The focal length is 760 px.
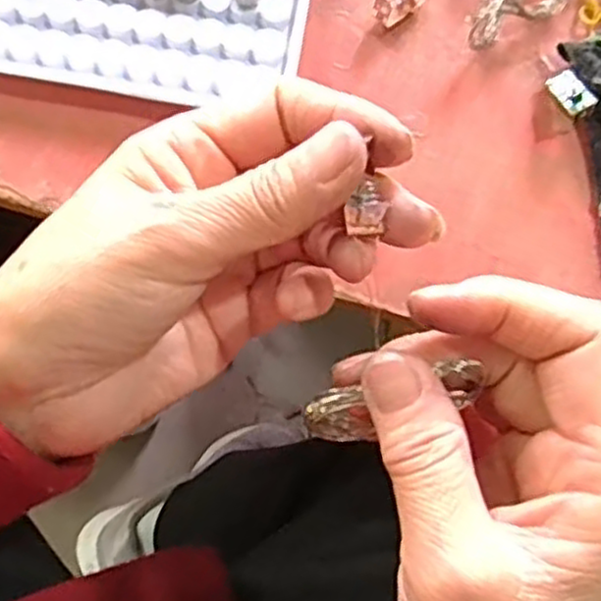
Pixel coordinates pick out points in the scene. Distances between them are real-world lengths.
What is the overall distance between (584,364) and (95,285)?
11.9 centimetres

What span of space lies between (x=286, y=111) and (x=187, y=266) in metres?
0.055

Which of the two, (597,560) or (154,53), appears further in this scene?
(154,53)

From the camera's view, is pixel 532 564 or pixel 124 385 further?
pixel 124 385

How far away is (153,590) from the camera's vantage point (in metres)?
0.375

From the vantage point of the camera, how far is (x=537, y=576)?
176 mm

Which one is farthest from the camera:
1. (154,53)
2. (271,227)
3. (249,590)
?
(249,590)

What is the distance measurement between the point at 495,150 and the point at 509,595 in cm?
18.6

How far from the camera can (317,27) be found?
0.311 metres

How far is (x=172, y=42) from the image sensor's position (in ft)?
0.968

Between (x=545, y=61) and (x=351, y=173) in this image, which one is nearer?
(x=351, y=173)

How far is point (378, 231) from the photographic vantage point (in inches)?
7.87

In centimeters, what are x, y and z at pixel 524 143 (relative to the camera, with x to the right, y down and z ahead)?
(8.8, -6.2, 30.8)

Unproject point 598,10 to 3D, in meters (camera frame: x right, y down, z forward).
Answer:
(0.121, -0.118, 0.321)

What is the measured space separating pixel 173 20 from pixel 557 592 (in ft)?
0.790

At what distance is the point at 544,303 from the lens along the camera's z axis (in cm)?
18.5

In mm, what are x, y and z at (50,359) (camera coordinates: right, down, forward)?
(-65, 15, 192)

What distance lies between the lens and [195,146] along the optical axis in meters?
0.213

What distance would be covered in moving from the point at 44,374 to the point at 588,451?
0.446 ft

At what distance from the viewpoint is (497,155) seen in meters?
0.306

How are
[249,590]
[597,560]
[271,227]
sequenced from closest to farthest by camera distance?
[597,560]
[271,227]
[249,590]

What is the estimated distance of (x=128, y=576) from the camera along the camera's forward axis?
14.75 inches

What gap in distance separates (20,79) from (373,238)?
0.171 meters
